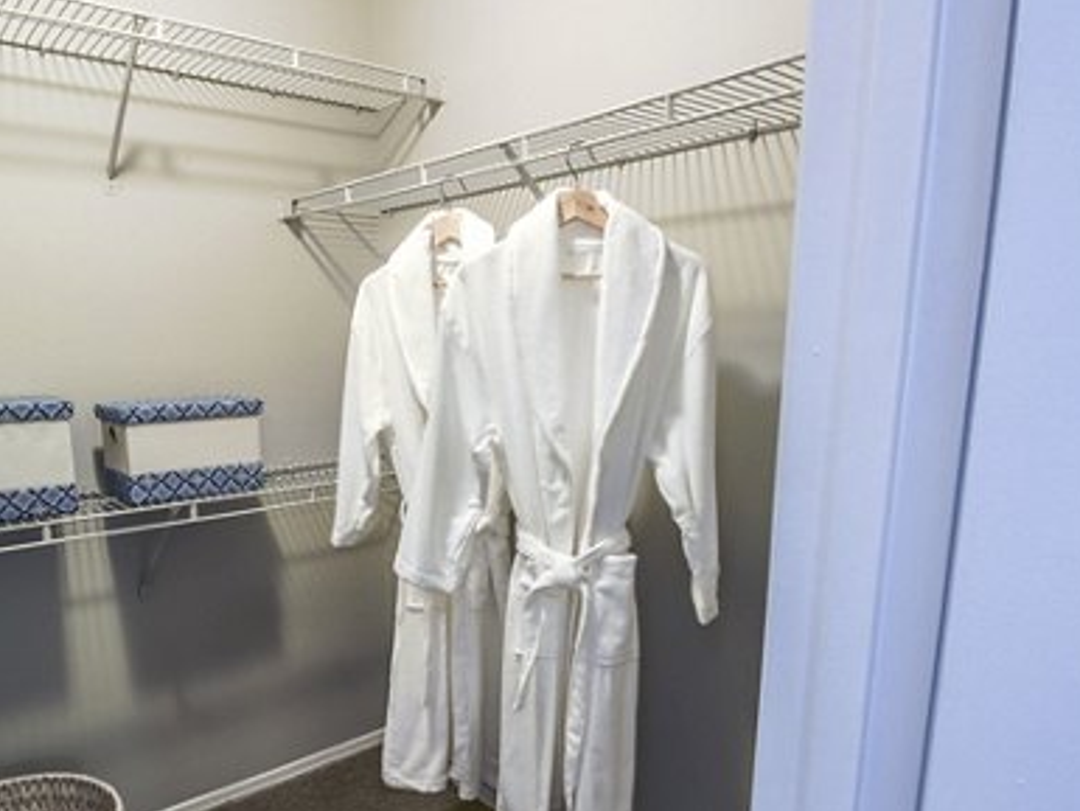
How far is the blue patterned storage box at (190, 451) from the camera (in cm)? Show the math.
Opposite edges: (98, 456), (262, 447)
Real size ~ 34.5 cm
Apparent size = sqrt((262 - 98)**2 + (456 - 447)**2) = 164 px
Focal length ~ 730 px
Depth = focal length * real size / apparent size = 730 * 34.5 / 164 = 153.6 cm
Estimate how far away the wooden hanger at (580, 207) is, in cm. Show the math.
Opposite edges: (557, 212), (609, 212)
Real size ~ 8.3 cm
Apparent size = 609 - 557 = 52 px
Depth = focal length * real size / apparent size = 730 * 8.3 / 52 = 116.5 cm
